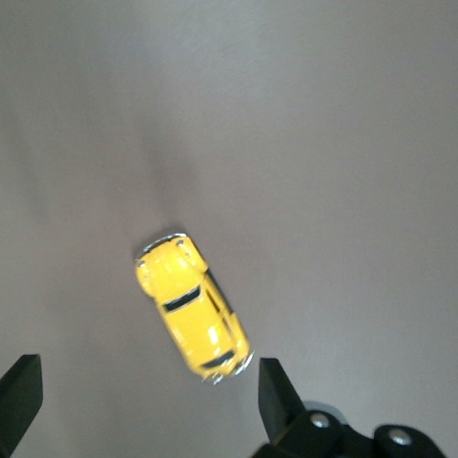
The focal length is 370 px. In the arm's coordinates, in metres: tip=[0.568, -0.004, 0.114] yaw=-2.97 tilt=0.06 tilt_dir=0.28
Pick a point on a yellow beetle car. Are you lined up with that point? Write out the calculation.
Yellow beetle car: at (174, 276)
Spot straight below the gripper: (168, 302)
Offset right in the image ≈ 0.003 m
Offset up in the image ≈ 0.018 m
Image right, in the arm's axes = (cos(yaw), sin(yaw)) = (cos(-2.97), sin(-2.97)) = (-0.985, -0.171)
Image up, in the arm's axes = (-sin(yaw), cos(yaw)) = (0.171, -0.985)
Move = offset right * image right + offset up * image up = 0.003 * (-0.985, -0.171) + 0.018 * (0.171, -0.985) = (0.000, -0.018) m
Goal = tip + move = (0.568, -0.004) + (0.000, -0.018) = (0.568, -0.022) m
Length of the move = sqrt(0.000^2 + (-0.018)^2) = 0.018 m
Lined up (within 0.02 m)? 0.018 < 0.02, so yes
